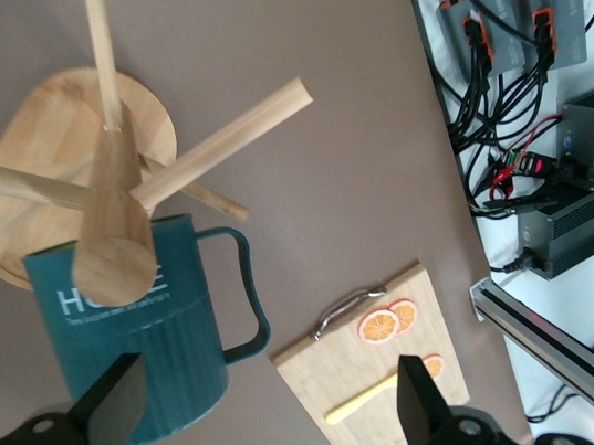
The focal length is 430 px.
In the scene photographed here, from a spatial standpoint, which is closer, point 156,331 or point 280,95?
point 280,95

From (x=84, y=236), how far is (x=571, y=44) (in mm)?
563

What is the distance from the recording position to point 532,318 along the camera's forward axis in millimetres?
580

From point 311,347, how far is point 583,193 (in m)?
0.432

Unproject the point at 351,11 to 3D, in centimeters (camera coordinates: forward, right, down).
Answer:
(41.9, 5.3, -20.9)

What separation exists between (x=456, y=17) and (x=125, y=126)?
1.189 ft

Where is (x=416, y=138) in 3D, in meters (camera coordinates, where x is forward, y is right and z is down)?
(0.506, 0.141, -0.100)

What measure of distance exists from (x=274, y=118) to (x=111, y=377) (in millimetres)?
100

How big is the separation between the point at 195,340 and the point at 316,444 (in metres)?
0.552

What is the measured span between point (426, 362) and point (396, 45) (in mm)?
459

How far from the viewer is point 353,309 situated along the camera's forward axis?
57.1cm

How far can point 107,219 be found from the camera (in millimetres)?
138

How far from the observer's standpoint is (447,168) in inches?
21.29

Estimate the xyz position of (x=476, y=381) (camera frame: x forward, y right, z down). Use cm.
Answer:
(76.1, 31.9, 28.3)

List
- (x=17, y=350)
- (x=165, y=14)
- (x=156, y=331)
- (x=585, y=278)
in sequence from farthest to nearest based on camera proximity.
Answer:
(x=585, y=278), (x=17, y=350), (x=165, y=14), (x=156, y=331)

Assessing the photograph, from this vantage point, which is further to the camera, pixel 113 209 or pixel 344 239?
pixel 344 239

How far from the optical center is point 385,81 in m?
0.462

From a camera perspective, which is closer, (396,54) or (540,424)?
(396,54)

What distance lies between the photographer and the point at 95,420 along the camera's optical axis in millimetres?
118

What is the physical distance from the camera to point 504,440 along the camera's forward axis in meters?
0.106

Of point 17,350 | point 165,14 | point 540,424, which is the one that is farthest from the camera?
point 540,424

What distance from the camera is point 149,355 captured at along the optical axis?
0.191 meters

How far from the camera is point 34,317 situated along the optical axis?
0.425m
